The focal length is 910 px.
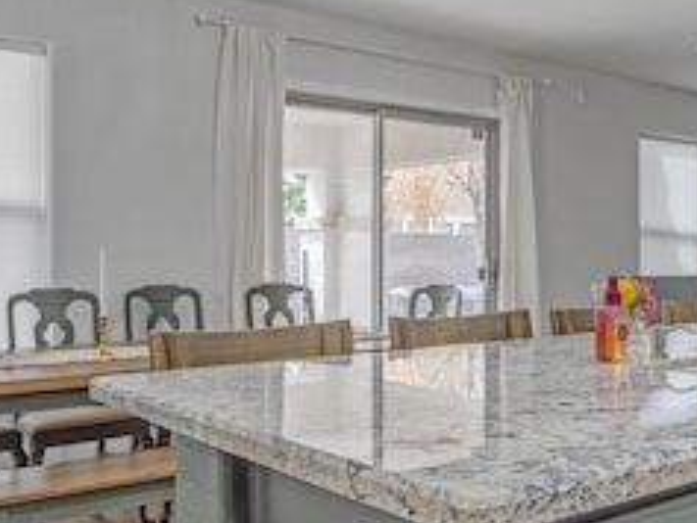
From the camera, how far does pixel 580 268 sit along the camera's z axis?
21.0 feet

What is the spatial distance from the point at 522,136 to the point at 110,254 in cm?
277

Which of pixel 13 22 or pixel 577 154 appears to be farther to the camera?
pixel 577 154

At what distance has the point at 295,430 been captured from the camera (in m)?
1.34

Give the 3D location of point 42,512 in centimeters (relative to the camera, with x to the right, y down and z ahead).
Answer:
(-91, 77, 297)

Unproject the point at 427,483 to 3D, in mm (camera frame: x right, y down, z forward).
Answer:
(96, 254, 1035)

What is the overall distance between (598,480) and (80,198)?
151 inches

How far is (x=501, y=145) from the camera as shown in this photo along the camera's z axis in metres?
5.94

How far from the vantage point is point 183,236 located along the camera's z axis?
477 cm

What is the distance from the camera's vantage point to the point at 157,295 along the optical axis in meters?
4.45

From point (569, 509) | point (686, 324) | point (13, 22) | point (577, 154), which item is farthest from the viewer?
point (577, 154)

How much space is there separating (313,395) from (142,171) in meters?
3.22

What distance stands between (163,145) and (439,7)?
64.4 inches

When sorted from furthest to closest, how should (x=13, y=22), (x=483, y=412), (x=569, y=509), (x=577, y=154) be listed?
(x=577, y=154) → (x=13, y=22) → (x=483, y=412) → (x=569, y=509)

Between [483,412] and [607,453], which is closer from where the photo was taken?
[607,453]

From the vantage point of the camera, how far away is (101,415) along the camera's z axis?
3.99 meters

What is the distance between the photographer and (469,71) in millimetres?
5800

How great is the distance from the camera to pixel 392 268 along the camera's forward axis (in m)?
5.62

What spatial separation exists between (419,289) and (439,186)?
0.88 m

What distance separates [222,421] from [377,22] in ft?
13.8

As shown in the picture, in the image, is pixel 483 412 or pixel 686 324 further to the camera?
pixel 686 324

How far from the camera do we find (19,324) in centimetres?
441

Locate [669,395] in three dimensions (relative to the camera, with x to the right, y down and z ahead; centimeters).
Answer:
(58, 24, 157)
